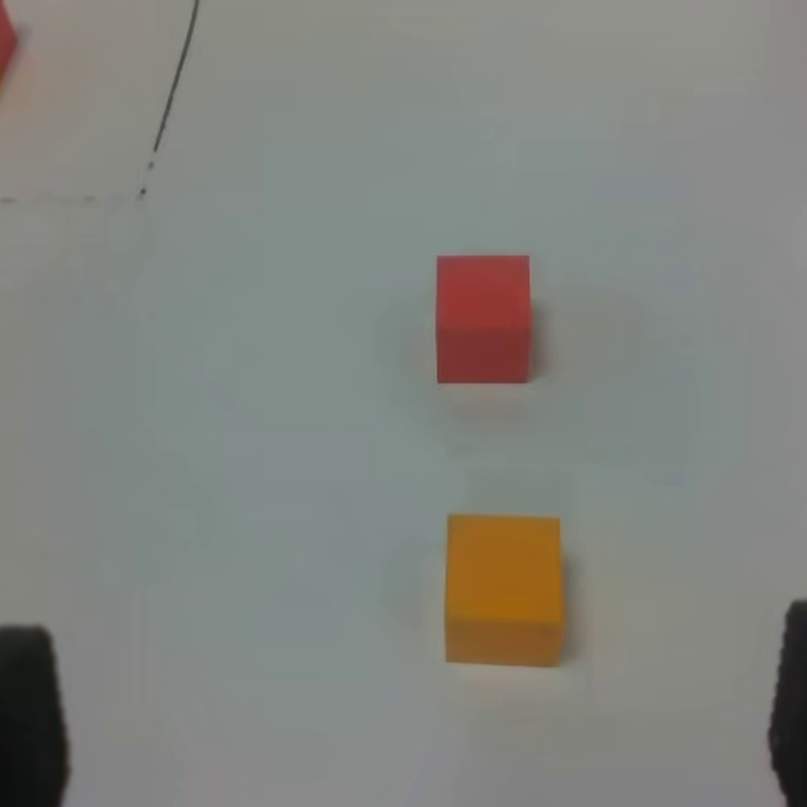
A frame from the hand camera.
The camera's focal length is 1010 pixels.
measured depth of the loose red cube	41.7 centimetres.
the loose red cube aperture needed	3.9 centimetres.
